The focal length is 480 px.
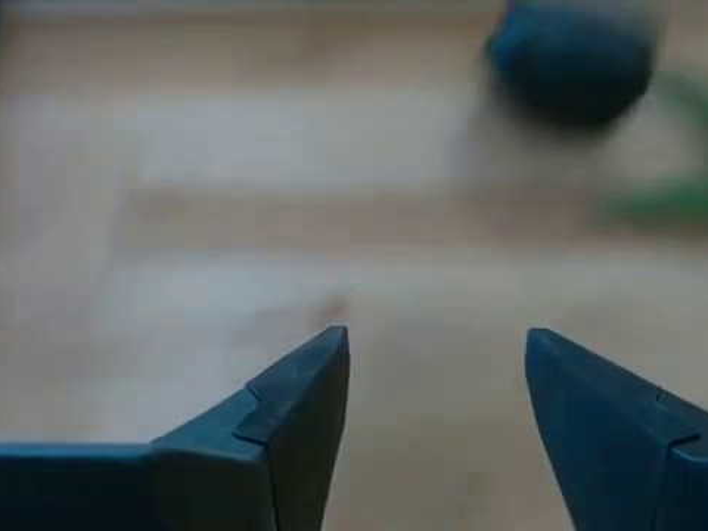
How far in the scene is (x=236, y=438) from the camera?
0.06 meters

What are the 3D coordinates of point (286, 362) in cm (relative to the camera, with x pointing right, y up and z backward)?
(-1.2, -1.7, -8.7)

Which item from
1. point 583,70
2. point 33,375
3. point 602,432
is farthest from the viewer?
point 33,375

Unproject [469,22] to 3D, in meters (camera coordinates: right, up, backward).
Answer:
(0.040, 0.084, -0.163)

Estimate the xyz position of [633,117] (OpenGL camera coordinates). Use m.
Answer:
(0.092, 0.049, -0.148)

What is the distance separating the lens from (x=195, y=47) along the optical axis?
0.17 m

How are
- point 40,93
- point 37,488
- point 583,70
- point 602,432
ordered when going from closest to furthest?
1. point 37,488
2. point 602,432
3. point 583,70
4. point 40,93

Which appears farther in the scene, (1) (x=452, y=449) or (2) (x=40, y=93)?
(2) (x=40, y=93)

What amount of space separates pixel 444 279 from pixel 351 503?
0.07m

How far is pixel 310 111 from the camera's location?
6.36 inches

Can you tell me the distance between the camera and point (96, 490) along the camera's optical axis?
0.04m

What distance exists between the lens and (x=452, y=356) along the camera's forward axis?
137 mm

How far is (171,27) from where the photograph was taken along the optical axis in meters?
0.18

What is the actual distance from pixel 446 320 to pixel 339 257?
0.04 metres

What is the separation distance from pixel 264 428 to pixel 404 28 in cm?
14.8

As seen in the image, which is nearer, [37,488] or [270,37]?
[37,488]

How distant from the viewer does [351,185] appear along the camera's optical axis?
15.4cm

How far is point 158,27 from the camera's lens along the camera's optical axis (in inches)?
6.94

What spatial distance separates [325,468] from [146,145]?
5.01 inches

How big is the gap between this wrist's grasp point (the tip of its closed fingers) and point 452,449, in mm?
40

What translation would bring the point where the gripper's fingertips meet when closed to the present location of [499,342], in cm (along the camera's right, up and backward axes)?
(2.2, -0.3, -2.9)

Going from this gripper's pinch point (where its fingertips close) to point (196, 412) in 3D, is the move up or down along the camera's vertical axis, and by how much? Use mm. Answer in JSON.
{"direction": "down", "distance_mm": 23}

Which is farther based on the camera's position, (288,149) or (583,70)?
(288,149)

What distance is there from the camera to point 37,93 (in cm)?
17.5

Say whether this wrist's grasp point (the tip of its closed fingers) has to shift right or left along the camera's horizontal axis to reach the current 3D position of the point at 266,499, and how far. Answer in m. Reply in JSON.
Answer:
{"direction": "left", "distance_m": 0.031}

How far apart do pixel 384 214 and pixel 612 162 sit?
0.07 m

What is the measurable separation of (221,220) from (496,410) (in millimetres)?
102
